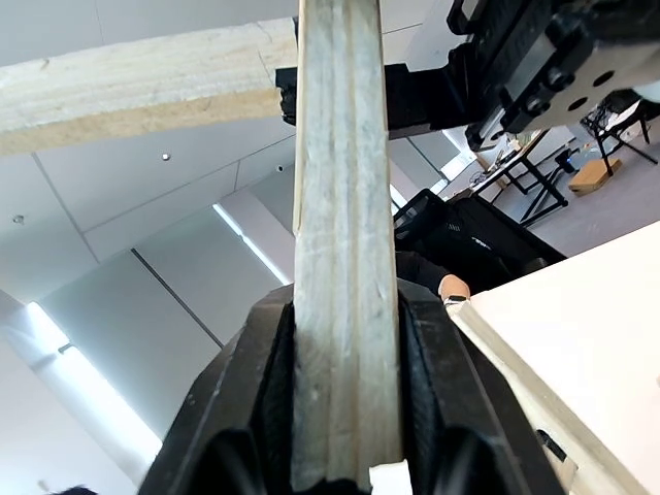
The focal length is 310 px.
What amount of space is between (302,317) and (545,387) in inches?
8.22

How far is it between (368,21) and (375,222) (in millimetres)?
64

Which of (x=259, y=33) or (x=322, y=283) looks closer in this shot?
(x=322, y=283)

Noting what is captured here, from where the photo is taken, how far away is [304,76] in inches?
3.51

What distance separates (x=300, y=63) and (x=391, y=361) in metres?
0.086

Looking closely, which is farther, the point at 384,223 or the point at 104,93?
the point at 104,93

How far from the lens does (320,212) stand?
7.9 centimetres

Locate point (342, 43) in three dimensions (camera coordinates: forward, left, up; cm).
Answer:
(9.1, -0.1, 6.5)

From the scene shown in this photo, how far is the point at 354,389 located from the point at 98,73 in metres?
0.137

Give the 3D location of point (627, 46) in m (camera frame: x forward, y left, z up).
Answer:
(0.092, -0.087, 0.067)

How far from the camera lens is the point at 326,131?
0.085m

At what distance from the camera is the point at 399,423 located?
65 millimetres

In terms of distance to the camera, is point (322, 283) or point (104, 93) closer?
point (322, 283)

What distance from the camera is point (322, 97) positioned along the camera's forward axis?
0.088 meters

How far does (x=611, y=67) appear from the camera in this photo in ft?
0.318

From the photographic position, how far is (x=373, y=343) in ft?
0.226

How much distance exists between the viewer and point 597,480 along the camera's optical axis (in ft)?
0.605

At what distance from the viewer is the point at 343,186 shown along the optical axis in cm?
8.1

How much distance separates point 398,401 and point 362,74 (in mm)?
87

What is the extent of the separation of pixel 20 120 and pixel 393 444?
15.8 centimetres

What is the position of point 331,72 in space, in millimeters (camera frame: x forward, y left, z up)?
(90, 2, 56)
